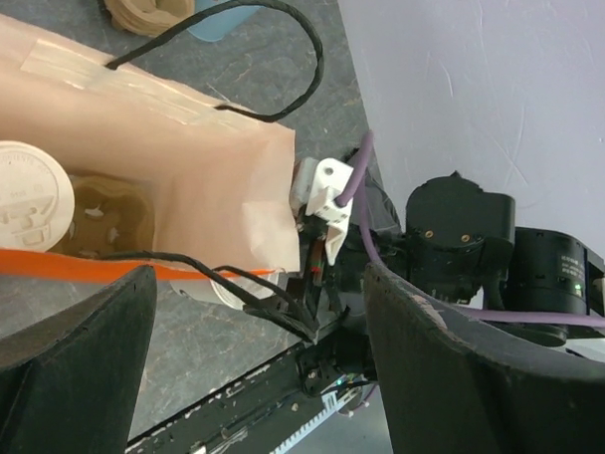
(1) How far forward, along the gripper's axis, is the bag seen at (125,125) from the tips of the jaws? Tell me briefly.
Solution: Around 18.3 cm forward.
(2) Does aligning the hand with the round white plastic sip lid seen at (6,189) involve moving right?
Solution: No.
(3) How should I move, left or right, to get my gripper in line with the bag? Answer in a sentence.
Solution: It's left for the bag.
